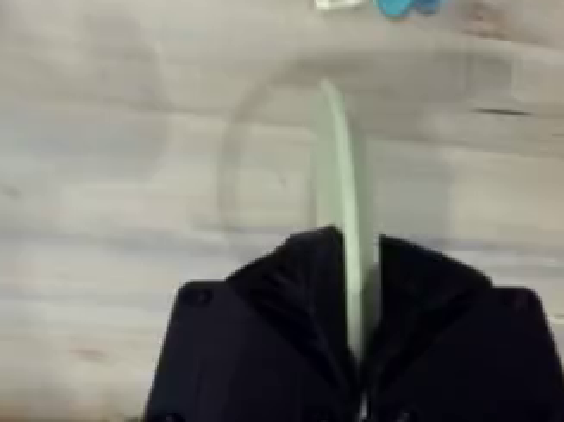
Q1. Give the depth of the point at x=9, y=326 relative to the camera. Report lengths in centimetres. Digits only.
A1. 51.7

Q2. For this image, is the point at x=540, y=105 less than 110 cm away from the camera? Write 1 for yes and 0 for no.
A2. 1

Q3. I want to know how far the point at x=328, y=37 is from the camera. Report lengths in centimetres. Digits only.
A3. 49.1

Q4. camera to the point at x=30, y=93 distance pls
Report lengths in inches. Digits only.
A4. 19.3

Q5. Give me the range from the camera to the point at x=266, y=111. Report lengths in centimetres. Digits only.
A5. 49.9

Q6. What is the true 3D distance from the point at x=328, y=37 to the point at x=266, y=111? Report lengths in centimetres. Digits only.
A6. 7.6

